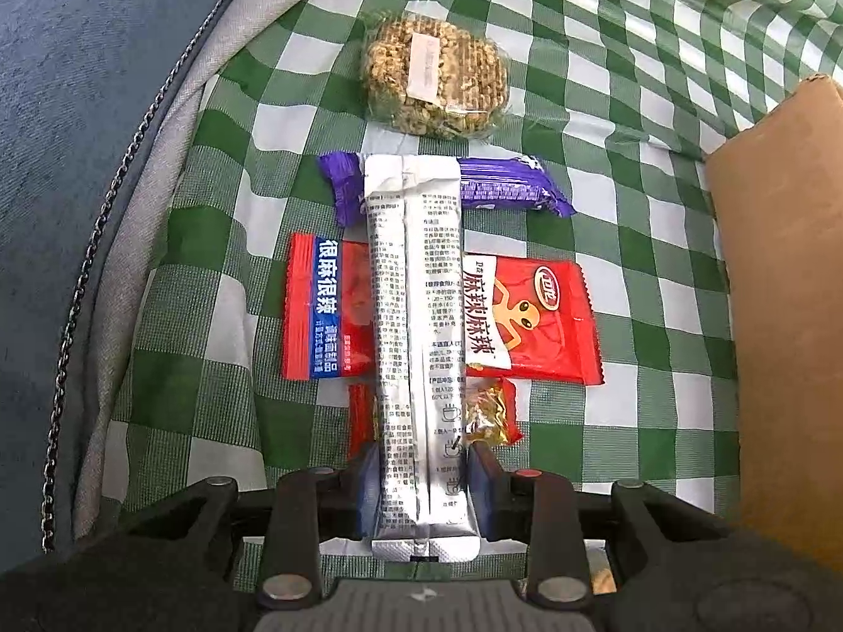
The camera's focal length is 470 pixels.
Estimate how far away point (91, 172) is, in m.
0.128
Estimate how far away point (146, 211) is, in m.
0.165
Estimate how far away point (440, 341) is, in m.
0.154
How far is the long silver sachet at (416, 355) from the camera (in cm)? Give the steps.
Physical size ≈ 2.9 cm
Edges: (376, 356), (464, 354)
Size in the image = √((464 - 376)² + (356 - 354)²) = 88 px
Depth = focal length · physical size / size in the image = 470 · 2.9 / 88 = 15.5 cm
